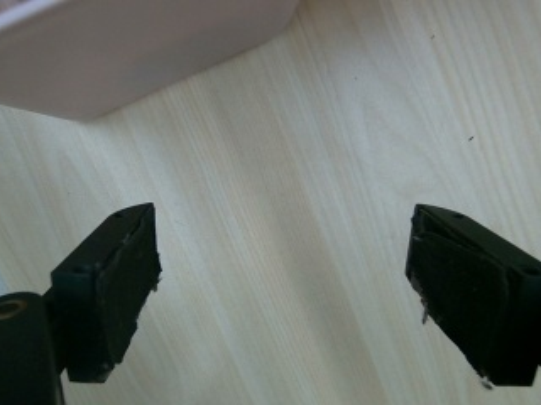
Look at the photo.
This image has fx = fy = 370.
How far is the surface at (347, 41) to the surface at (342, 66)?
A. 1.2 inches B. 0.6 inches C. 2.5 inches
B.
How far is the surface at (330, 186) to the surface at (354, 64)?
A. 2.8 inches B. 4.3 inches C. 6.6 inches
A.
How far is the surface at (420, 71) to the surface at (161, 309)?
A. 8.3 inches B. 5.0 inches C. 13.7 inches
A.
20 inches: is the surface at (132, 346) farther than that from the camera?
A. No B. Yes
A.
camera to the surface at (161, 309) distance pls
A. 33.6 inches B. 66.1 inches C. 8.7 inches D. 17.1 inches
C.
